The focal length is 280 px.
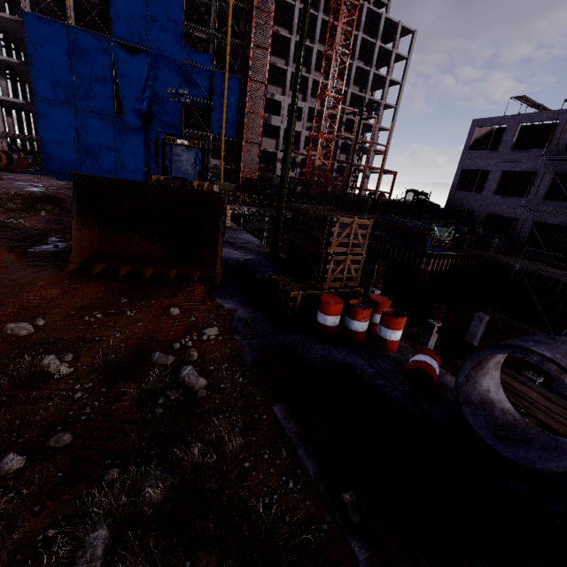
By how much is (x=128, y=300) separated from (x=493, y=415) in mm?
7902

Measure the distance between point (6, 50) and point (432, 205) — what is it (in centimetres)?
5723

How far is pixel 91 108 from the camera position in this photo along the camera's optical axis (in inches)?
1364

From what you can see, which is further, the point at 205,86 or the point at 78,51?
the point at 205,86

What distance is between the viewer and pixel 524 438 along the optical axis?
14.5ft

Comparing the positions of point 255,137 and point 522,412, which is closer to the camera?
point 522,412

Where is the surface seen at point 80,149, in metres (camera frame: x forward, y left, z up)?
(35.56, 25.50, 16.84)

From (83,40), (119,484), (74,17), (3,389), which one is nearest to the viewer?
(119,484)

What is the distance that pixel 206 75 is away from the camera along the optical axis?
127ft

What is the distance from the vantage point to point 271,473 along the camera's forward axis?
346 centimetres

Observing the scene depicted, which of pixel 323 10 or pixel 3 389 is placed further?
pixel 323 10

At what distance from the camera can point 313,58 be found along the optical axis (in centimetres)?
4522

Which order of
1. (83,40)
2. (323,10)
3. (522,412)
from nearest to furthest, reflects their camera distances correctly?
(522,412), (83,40), (323,10)

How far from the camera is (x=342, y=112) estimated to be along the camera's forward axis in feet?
180

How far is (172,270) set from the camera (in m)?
7.46

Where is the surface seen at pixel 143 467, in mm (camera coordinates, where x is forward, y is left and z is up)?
(3264, 1606, -2116)

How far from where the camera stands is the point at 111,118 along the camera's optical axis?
117 feet

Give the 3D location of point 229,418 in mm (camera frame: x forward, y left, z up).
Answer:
(4145, 784, -1975)

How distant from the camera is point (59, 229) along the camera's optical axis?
12.3 m

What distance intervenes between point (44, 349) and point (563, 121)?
35328mm

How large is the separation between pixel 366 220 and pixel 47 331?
23.9 ft

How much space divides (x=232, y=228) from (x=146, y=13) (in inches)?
1380

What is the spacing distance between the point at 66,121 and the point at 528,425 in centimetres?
4746
